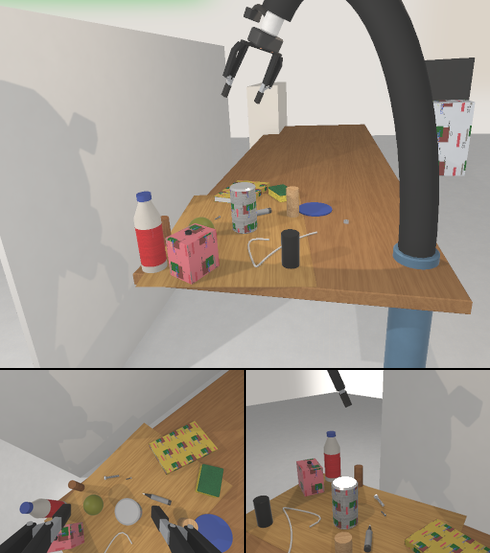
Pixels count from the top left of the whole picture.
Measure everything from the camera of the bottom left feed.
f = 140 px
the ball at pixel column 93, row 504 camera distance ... 447 millimetres
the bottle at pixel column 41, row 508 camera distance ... 398 millimetres
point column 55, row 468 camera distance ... 1289 millimetres
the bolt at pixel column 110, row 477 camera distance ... 524 millimetres
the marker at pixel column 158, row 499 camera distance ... 466 millimetres
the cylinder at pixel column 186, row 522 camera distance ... 376 millimetres
